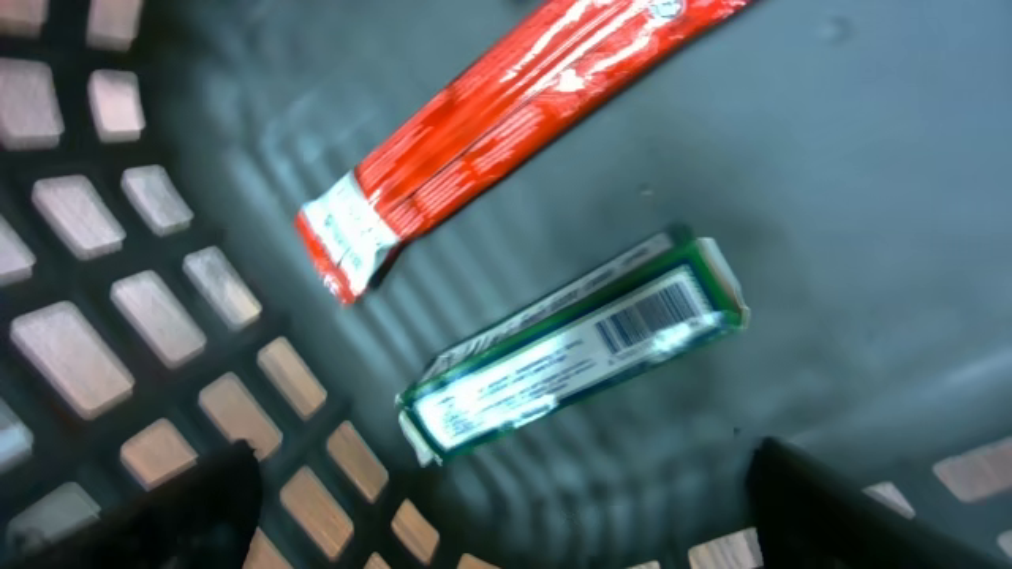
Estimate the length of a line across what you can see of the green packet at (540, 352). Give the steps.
Physical span: about 9.9 cm
Edge pixels: (398, 416), (729, 268)
Span in pixels = sqrt((729 - 398)^2 + (416 - 268)^2) = 363 px
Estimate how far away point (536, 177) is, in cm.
15.6
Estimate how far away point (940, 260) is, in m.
0.140
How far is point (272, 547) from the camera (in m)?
0.140
